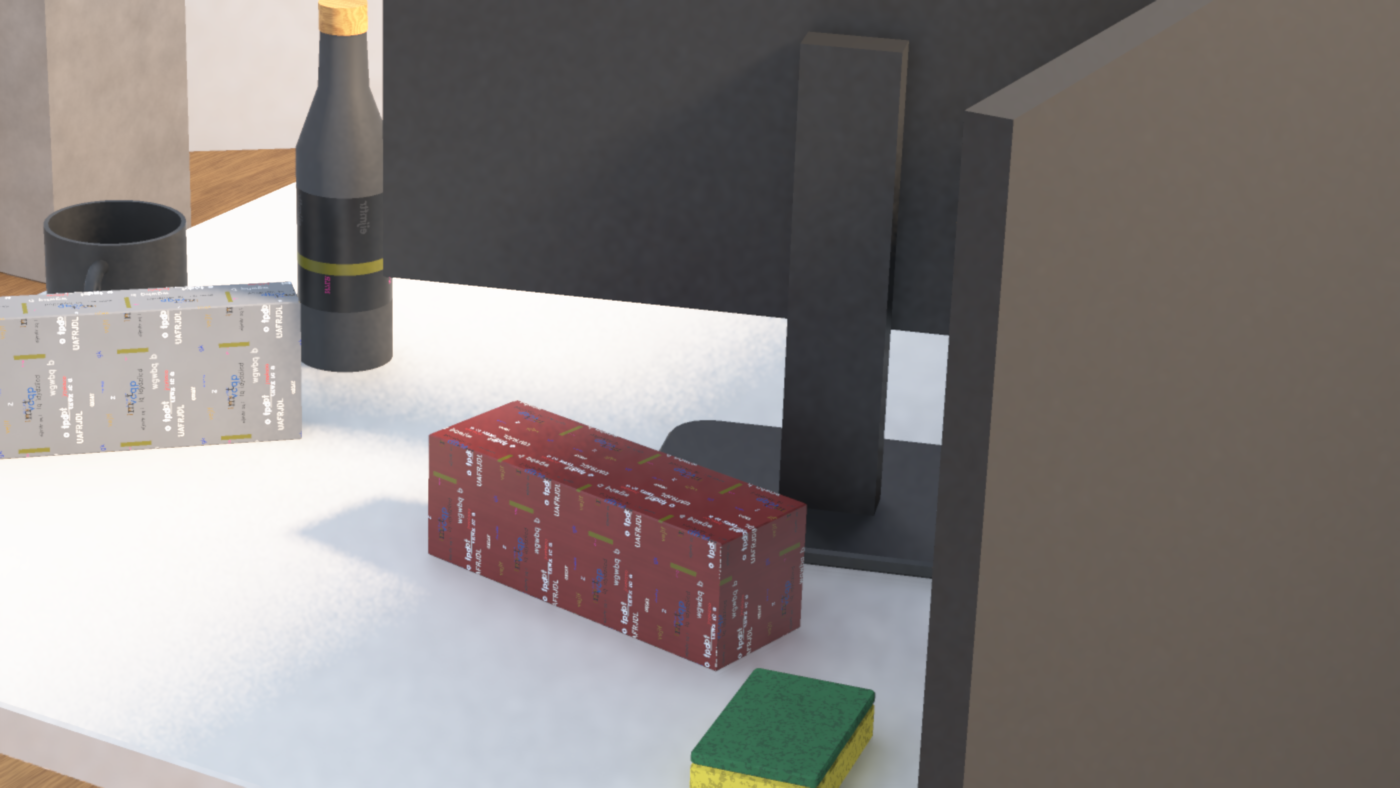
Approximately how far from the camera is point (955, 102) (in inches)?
66.68

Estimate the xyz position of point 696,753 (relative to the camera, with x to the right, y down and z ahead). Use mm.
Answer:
(-2, 168, 1465)

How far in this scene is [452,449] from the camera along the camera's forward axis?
1.68 metres

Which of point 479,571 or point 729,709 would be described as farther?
point 479,571

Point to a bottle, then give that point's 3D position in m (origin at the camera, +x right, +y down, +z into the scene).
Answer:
(342, 205), at (-0.220, -0.116, 1.922)

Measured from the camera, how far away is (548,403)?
6.324 ft

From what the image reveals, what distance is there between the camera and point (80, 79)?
13.896ft

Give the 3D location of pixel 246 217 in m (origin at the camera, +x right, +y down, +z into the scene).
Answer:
(-0.324, -0.126, 2.232)

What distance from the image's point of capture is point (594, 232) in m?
1.76

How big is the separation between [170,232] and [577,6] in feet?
1.38

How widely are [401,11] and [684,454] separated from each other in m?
0.31

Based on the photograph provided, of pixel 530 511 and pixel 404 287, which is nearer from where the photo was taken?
pixel 530 511

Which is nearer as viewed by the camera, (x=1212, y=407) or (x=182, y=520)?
(x=1212, y=407)

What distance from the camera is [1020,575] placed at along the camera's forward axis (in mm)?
1271

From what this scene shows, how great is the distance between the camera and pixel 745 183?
1735 mm

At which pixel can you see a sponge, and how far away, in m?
(785, 734), 1.485 m

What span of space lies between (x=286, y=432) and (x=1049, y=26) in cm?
52.0

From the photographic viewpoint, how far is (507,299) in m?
2.10

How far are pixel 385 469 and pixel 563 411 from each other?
0.458 ft
